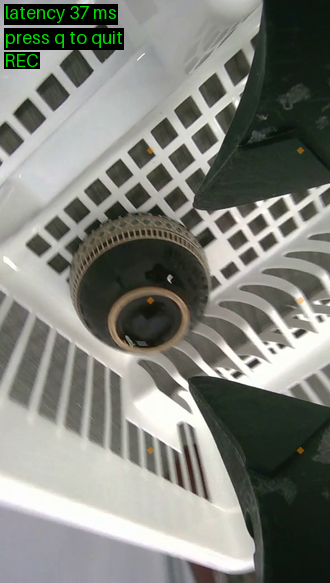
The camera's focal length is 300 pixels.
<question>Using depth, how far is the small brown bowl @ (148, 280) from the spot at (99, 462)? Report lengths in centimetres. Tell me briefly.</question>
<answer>Approximately 12.1 cm.</answer>
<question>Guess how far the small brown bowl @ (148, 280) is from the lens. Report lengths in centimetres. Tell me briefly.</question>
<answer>18.7 cm from the camera.</answer>
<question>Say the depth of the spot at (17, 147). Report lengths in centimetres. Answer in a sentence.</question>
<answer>That's 18.8 cm.</answer>
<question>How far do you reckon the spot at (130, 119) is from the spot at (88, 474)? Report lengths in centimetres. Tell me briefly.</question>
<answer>21.0 cm or so.</answer>
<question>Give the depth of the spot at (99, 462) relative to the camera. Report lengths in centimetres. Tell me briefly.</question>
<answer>Looks like 19.1 cm.</answer>
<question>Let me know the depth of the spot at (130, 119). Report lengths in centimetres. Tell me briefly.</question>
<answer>Approximately 16.8 cm.</answer>
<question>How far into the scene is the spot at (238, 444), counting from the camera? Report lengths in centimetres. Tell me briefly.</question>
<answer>Depth: 8.7 cm.</answer>
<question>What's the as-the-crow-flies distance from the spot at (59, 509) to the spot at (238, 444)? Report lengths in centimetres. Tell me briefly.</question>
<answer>About 12.8 cm, straight-line.</answer>
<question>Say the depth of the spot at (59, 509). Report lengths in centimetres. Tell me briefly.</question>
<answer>15.7 cm, roughly.</answer>
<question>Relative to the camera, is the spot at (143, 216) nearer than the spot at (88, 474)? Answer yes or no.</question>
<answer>no</answer>
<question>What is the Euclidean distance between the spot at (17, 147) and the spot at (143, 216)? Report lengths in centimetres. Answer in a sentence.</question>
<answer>It comes to 9.1 cm.</answer>
